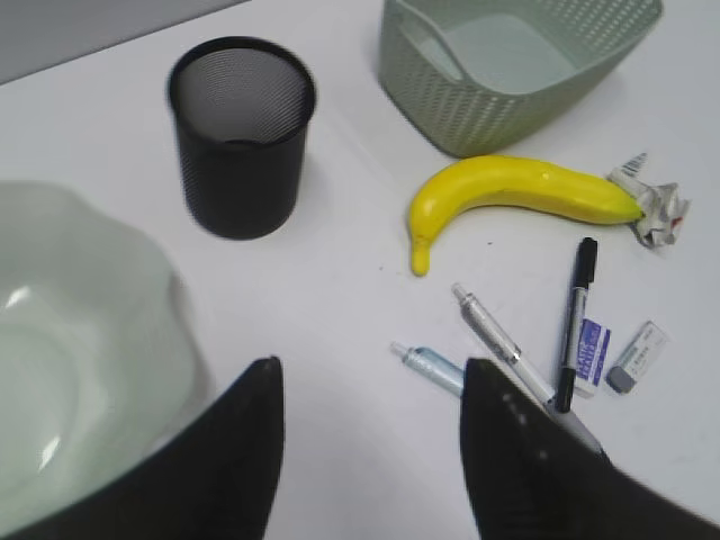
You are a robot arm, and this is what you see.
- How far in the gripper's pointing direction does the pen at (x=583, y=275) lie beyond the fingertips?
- 26.7 centimetres more.
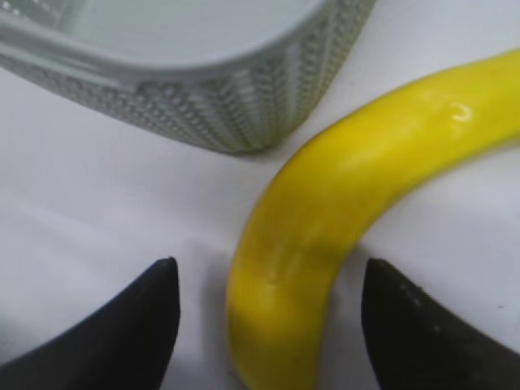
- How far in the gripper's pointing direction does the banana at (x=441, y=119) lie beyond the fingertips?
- 2.2 centimetres more.
